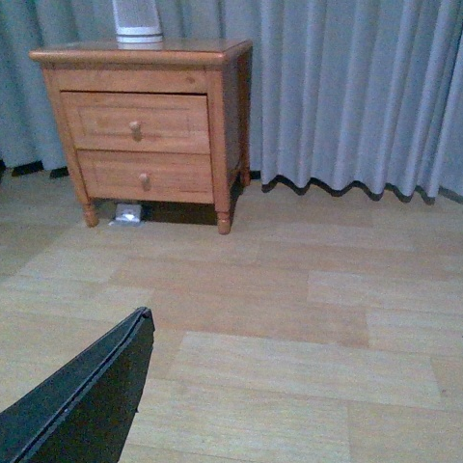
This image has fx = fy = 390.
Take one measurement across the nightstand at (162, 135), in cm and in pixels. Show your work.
True size ≈ 52.6 cm
Opposite edges: (59, 134), (247, 137)
Apparent size = √((247 - 59)² + (137 - 134)²) = 188 px
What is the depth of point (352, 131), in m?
1.16
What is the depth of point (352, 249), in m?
1.10
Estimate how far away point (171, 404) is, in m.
0.67
